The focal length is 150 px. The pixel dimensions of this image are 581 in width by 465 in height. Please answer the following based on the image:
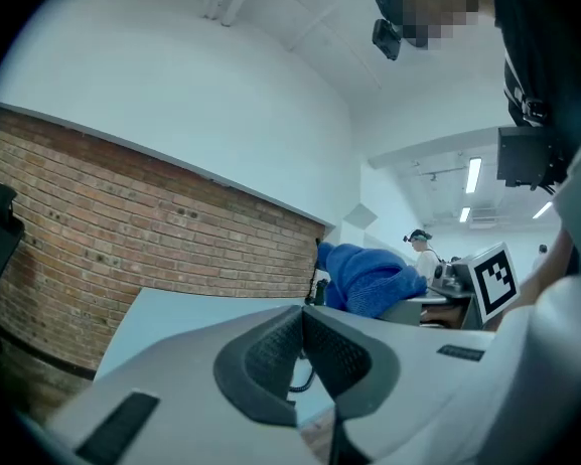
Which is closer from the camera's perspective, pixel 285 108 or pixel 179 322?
pixel 179 322

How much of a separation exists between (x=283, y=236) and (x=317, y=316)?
104.5 centimetres

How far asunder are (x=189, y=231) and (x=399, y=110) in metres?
2.143

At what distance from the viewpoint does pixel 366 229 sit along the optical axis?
1.615 metres

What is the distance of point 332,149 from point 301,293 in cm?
135.6

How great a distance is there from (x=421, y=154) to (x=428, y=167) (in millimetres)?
2012

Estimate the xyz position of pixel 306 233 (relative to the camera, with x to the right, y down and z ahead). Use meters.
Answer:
(0.136, 0.004, 1.278)

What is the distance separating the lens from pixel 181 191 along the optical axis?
74.2 cm

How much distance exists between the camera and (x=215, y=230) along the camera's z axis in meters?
0.855

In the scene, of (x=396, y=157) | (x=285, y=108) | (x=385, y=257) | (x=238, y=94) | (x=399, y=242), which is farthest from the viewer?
(x=399, y=242)

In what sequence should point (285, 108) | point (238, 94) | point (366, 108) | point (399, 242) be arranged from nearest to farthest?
1. point (238, 94)
2. point (285, 108)
3. point (366, 108)
4. point (399, 242)

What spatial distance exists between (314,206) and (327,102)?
1294 millimetres

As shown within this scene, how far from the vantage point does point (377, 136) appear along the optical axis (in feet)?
4.177

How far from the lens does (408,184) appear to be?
2878 mm

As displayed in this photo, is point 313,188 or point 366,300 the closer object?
point 366,300

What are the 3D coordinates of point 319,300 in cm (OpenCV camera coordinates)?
(19.7, 47.3, 98.9)

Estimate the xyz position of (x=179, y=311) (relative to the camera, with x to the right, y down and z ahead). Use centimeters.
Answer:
(-47.2, 33.3, 53.3)

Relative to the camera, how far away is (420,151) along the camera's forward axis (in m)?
0.976

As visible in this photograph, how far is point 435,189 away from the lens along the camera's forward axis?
2647 millimetres

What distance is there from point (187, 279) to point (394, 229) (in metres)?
2.791

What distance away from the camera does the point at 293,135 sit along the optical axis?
1040mm

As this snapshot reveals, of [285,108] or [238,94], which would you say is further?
[285,108]

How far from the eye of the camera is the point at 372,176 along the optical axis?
1355mm
